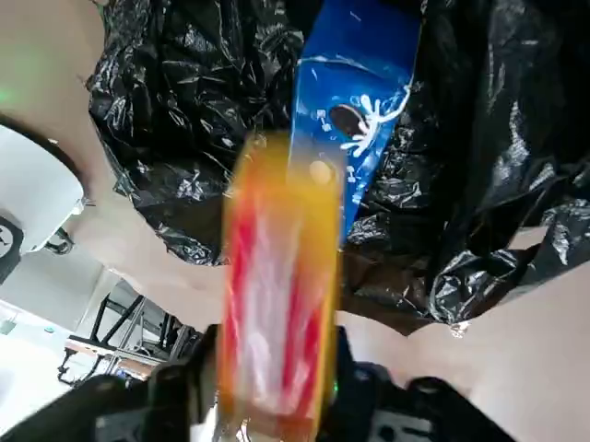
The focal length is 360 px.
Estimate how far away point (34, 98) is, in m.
0.34
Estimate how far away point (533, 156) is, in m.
0.13
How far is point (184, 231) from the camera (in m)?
0.34
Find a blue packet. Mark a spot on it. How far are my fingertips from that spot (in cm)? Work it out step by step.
Where the fingertips would meet: pixel (277, 342), depth ≈ 15.6 cm
Blue packet: pixel (355, 71), depth ≈ 16.5 cm
Ahead = object depth - fingertip depth = 16.5 - 15.6 = 0.9 cm
Right of the fingertips ≈ 3.5 cm
Down from the fingertips ≈ -12.2 cm
Total distance = sqrt(ahead^2 + right^2 + down^2) = sqrt(0.9^2 + 3.5^2 + (-12.2)^2) = 12.7 cm
